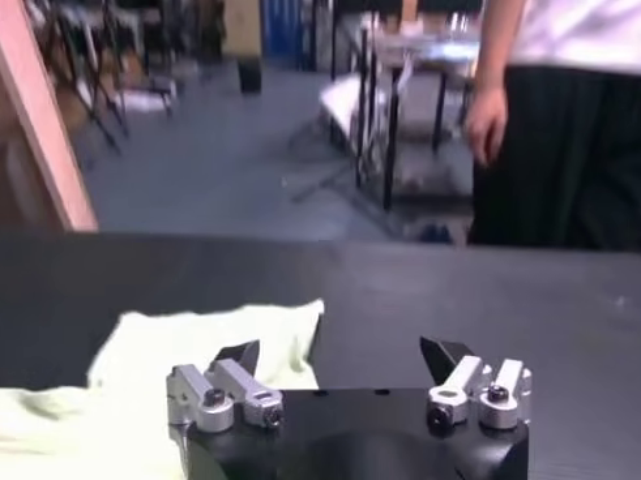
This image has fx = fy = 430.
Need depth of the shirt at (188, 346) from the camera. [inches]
Approximately 13 in.
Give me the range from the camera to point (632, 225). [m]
Its depth is about 0.83 m.
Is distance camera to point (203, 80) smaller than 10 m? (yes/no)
Yes
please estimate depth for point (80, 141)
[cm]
About 337 cm from the camera.
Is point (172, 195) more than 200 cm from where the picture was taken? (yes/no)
Yes
